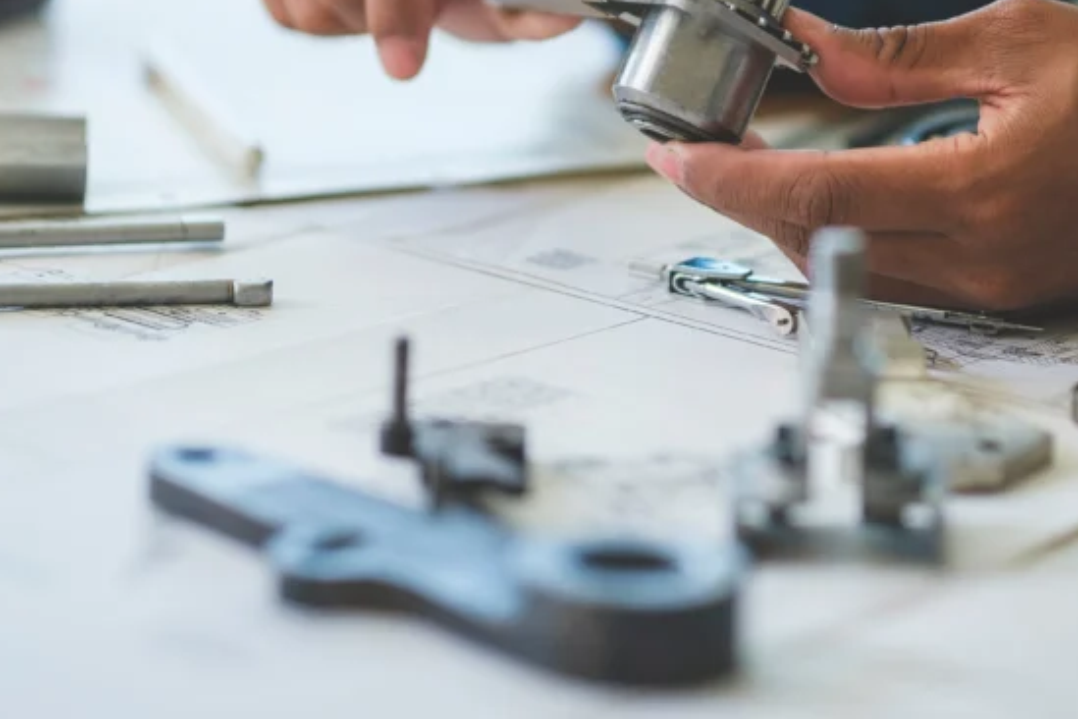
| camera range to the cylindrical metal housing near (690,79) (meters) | 0.729 |
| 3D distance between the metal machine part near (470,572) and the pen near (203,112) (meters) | 0.469 |
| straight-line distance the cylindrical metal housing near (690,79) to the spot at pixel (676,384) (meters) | 0.079 |
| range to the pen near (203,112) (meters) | 1.017 |
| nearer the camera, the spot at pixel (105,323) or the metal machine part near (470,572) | metal machine part near (470,572) |
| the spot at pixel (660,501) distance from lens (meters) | 0.625 |
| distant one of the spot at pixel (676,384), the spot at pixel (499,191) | spot at pixel (499,191) |
